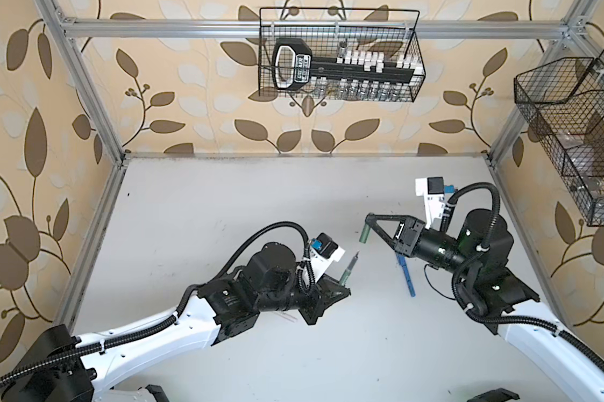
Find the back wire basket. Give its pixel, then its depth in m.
(341, 66), 0.840 m
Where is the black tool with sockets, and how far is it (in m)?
(356, 73), 0.843 m
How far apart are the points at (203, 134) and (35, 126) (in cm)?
44.8
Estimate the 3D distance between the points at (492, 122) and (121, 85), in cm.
106.1
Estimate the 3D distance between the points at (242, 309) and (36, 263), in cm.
56.7
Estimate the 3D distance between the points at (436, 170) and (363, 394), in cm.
68.0
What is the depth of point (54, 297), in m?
0.950
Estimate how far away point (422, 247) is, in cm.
65.9
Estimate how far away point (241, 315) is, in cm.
57.4
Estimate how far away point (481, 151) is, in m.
1.254
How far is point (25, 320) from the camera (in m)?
0.845
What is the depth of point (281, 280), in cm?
60.3
